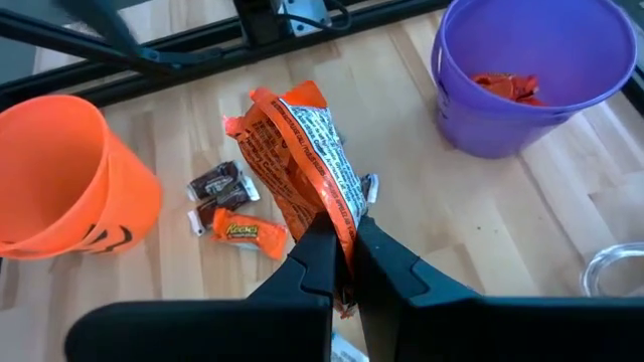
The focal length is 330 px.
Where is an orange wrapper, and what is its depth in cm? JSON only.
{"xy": [237, 227], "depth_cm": 32.9}
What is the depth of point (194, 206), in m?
0.368
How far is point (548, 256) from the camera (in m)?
0.302
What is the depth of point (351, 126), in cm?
38.5
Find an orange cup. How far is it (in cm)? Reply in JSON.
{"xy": [58, 174], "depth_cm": 35.3}
